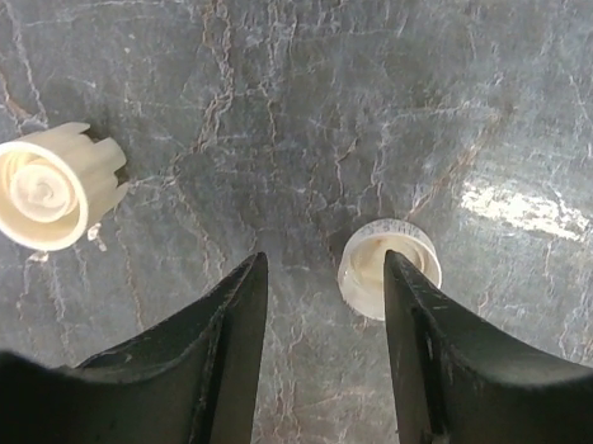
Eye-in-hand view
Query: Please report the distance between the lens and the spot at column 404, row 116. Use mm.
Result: 138 millimetres.
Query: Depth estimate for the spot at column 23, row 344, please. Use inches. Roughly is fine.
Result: 8 inches.
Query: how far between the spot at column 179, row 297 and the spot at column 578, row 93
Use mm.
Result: 142 millimetres.
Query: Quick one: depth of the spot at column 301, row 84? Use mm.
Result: 139 millimetres.
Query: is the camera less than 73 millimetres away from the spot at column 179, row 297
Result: No.
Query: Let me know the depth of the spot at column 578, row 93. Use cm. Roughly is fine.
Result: 13 centimetres.
